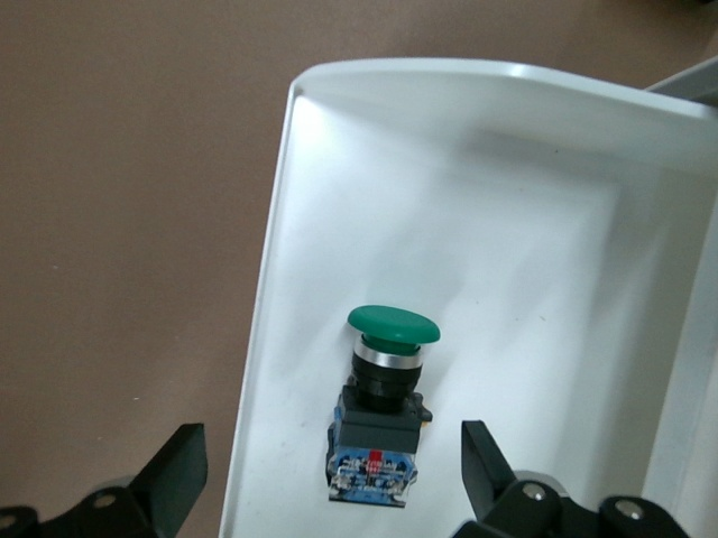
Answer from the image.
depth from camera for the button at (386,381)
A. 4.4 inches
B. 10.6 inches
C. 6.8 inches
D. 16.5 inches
C
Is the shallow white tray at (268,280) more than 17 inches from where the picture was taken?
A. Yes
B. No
B
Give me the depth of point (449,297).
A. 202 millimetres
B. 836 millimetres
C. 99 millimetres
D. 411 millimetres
A
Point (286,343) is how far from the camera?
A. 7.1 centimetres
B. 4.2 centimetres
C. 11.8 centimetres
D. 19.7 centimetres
D
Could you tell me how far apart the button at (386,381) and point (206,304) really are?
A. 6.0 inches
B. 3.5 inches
A
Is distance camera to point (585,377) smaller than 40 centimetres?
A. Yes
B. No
A
